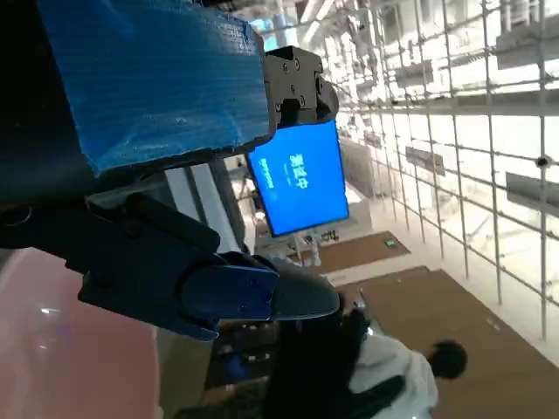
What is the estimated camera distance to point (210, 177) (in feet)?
3.493

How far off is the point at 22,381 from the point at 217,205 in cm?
82.9

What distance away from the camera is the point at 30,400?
277 mm

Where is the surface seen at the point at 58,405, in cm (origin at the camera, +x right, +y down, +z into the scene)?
(-19.5, 17.2, 30.0)

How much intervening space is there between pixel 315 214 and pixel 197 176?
0.568 metres

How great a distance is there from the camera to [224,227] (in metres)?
1.113

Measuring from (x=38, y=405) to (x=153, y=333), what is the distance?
105 millimetres

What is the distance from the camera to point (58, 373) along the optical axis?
312 millimetres

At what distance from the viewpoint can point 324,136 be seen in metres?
1.294

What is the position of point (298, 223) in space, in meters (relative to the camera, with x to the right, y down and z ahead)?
(0.084, 0.047, 1.451)

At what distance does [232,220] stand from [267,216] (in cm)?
26.0

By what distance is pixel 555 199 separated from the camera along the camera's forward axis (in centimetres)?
258.7

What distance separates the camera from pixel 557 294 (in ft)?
9.254

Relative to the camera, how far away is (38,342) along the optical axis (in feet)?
0.982

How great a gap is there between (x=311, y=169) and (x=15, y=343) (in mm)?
1158

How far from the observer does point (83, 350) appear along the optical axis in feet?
1.098

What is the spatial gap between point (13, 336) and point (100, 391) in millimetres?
100

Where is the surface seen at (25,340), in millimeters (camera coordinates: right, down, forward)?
(-212, 108, 284)
